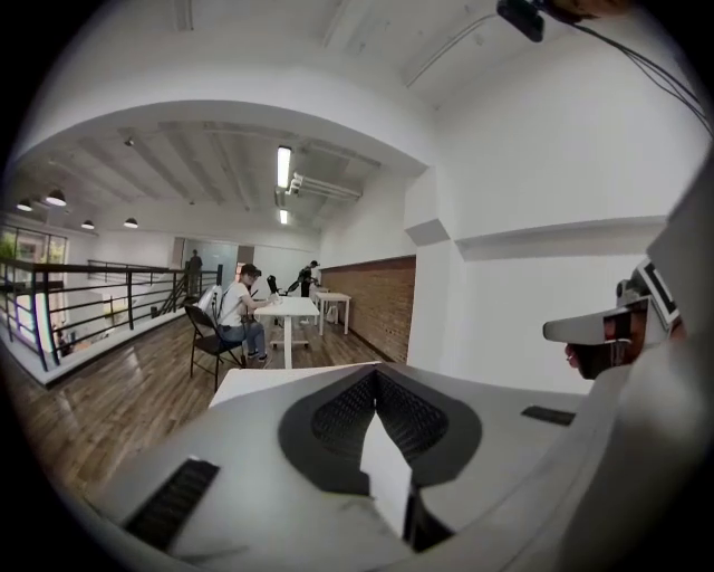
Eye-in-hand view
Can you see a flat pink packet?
no
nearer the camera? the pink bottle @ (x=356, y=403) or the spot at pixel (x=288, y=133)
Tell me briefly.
No pink bottle in view, so I can't say.
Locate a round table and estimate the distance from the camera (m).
I don't see any round table in this image.
